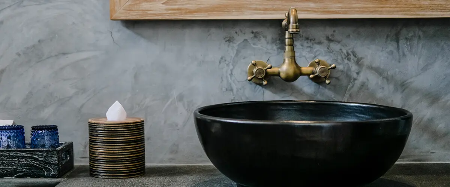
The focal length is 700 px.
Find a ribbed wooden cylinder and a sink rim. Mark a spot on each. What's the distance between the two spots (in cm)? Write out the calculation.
Ribbed wooden cylinder: at (116, 148), depth: about 155.4 cm
Sink rim: at (293, 123), depth: about 129.5 cm
Gap across the image: about 37.3 cm
Depth gap = 155.4 - 129.5 = 25.9 cm
Distance = sqrt(gap across the image^2 + depth gap^2) = sqrt(37.3^2 + 25.9^2) = 45.4 cm
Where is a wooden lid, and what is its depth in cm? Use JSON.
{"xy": [110, 122], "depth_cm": 155.5}
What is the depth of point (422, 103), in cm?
174.7
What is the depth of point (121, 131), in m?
1.554
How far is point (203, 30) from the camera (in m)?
1.735
